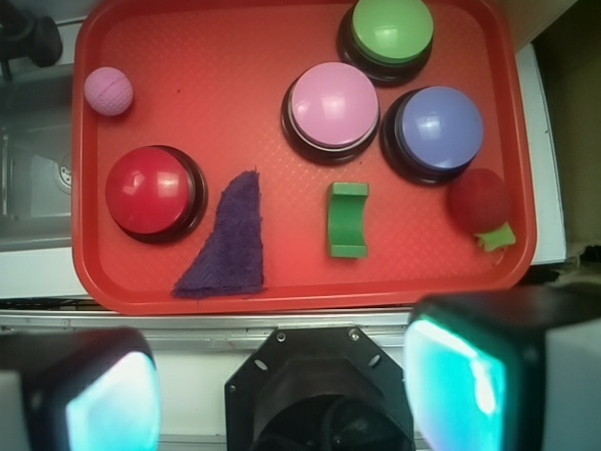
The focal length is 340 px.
How far away from the viewer does pixel (4, 88) sit? -> 29.6 centimeters
Report the point-to-point distance between pixel (57, 190) and pixel (68, 150). -> 3.8 centimeters
Could you estimate how far pixel (57, 190) is from the camera? -> 29.1 centimeters
